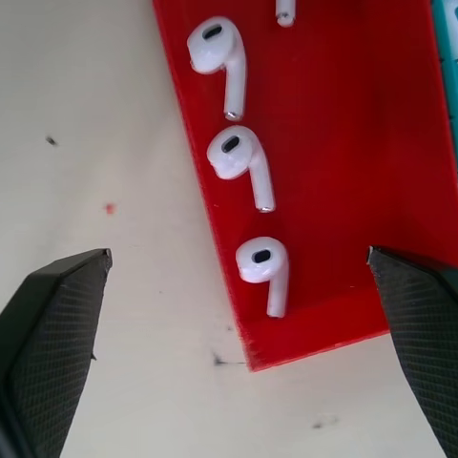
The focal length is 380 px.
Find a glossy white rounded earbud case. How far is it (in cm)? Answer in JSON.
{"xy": [235, 152], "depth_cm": 12.2}
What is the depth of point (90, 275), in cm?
8.8
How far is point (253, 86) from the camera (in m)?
0.137
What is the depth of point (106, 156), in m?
0.142
